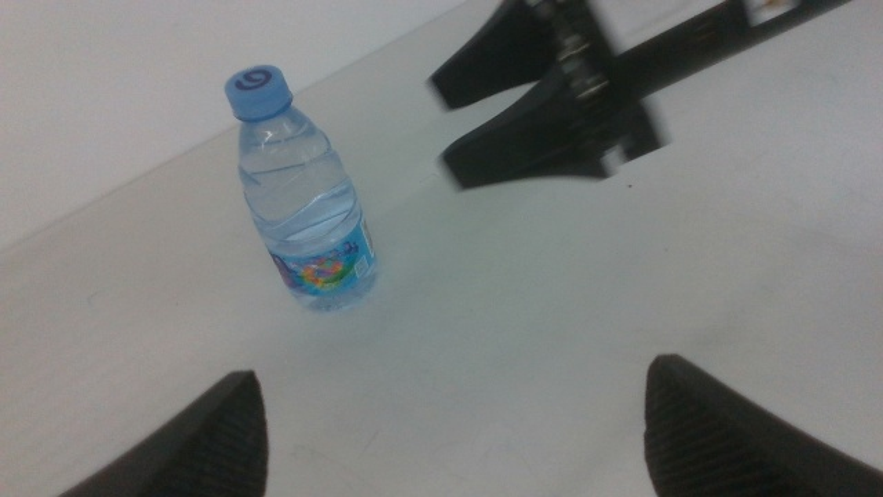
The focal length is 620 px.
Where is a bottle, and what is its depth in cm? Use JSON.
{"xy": [301, 199], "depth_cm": 35.8}
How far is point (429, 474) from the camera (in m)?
0.332
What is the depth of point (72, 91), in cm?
51.3
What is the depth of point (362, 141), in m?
0.579
